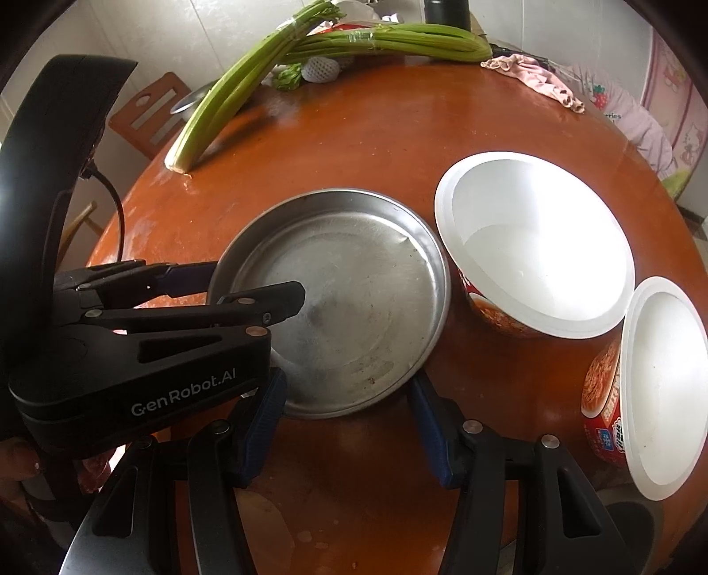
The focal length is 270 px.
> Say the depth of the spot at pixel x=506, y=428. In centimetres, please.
The depth is 10.9 cm.
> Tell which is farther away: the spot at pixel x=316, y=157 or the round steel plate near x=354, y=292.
The spot at pixel x=316, y=157 is the farther one.
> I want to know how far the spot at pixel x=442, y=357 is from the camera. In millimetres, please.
Roughly 133 mm from the viewpoint.
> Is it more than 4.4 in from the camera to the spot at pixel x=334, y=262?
Yes.
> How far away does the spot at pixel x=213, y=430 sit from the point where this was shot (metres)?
0.071 m.
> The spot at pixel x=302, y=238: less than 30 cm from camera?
Yes.
